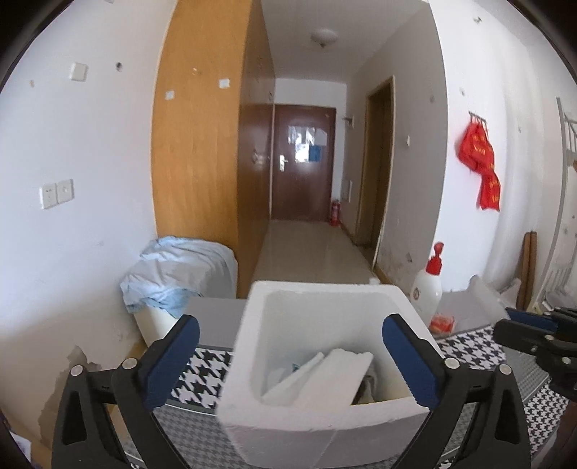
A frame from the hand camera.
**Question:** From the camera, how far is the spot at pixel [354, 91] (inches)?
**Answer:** 102.9 inches

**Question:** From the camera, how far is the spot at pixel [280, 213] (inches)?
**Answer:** 151.0 inches

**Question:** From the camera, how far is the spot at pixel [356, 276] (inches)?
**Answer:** 83.7 inches

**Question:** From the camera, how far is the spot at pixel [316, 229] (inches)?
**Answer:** 138.2 inches

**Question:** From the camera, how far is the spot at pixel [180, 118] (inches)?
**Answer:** 40.8 inches

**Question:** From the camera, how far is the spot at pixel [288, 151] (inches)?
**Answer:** 135.1 inches

